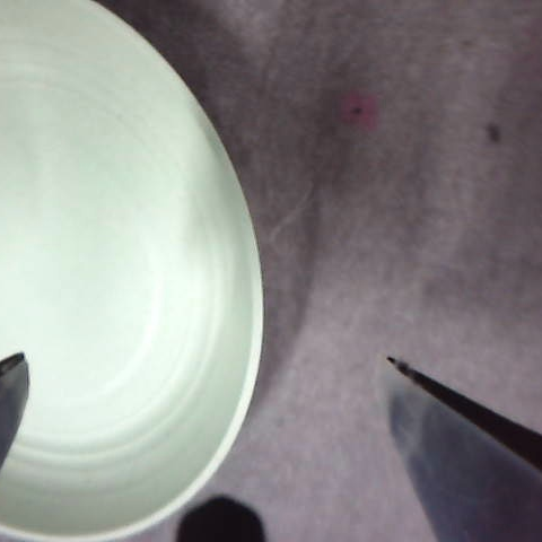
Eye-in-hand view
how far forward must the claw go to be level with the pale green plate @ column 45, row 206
To be level with the pale green plate, the gripper must still advance 7.7 cm.
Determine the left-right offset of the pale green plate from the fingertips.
Relative to the jaws, the side-to-side position of the pale green plate is 6.5 cm to the left.
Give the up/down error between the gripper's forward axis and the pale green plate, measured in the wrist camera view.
In the gripper frame, the vertical correction needed to align with the pale green plate is 2.4 cm up.
